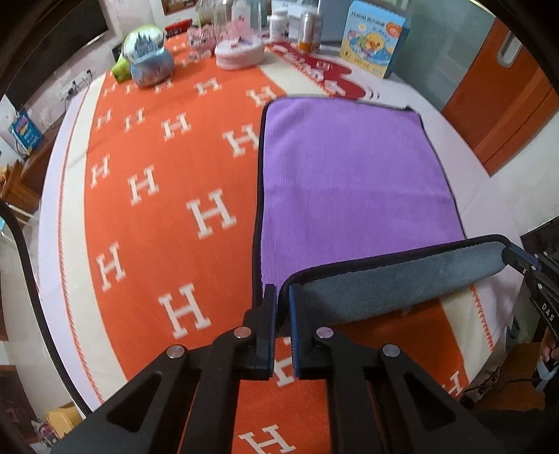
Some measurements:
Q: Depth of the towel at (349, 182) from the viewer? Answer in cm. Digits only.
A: 24.3
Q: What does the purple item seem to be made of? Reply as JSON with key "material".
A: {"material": "fabric"}
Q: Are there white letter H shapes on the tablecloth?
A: Yes, white H shapes are printed across it.
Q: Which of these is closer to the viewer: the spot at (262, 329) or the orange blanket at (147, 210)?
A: spot at (262, 329)
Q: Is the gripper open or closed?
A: The gripper looks closed, pinching the edge of the cloth.
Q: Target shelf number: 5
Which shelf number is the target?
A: The target is shelf number 5.
